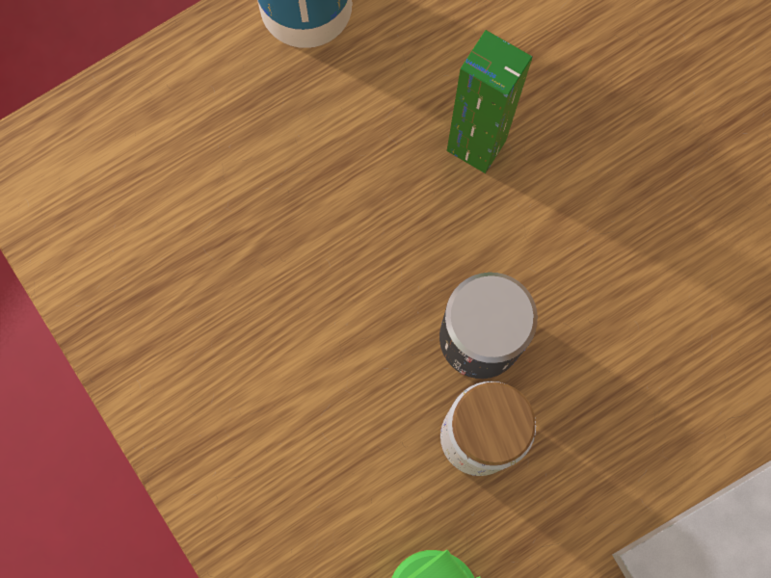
Distance between the jar located at (488, 429) and the can located at (487, 325) please
92mm.
camera to the box located at (487, 100) distance pls
865mm.
Distance from the box located at (487, 100) to pixel (504, 454)?
274mm.
Is the jar located at (488, 429) at less than 1000mm from the camera?
Yes.
